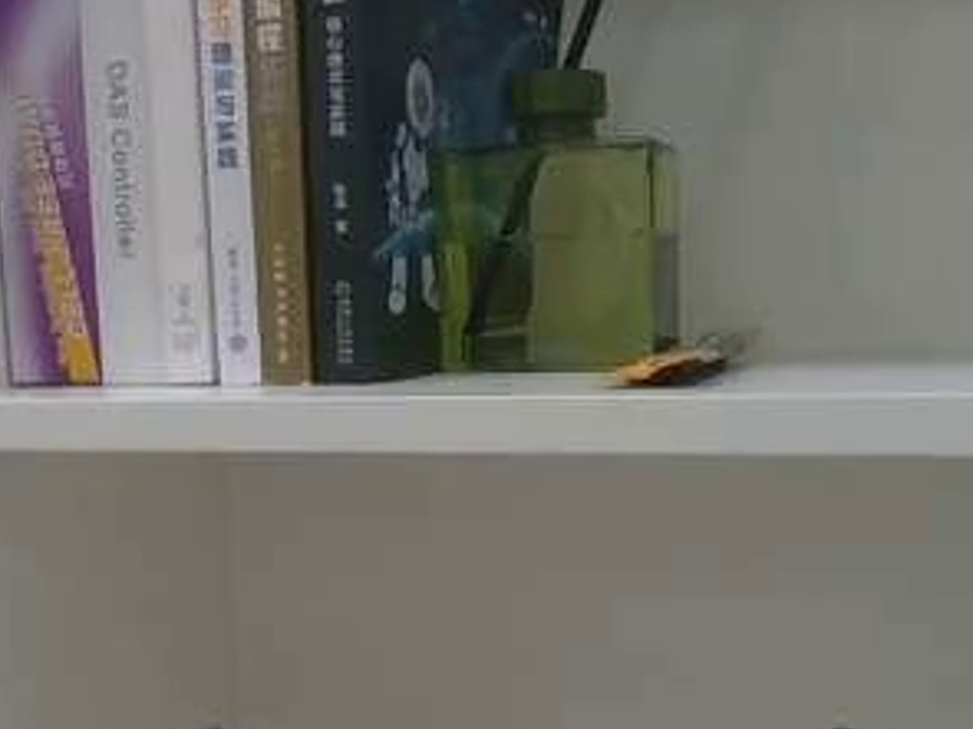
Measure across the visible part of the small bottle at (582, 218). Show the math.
Actual size ≈ 9.5 cm
Edge pixels: (441, 223), (678, 215)
Size in the image = √((678 − 441)² + (223 − 215)²) = 237 px
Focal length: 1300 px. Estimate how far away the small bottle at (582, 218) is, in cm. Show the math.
Distance from the camera = focal length × actual size ÷ size in the image = 1300 × 9.5 ÷ 237 = 52.1 cm
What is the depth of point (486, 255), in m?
0.52
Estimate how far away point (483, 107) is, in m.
0.55
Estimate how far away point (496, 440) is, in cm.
41.2
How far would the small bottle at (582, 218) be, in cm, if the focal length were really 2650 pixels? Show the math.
Distance from the camera = focal length × actual size ÷ size in the image = 2650 × 9.5 ÷ 237 = 106.2 cm
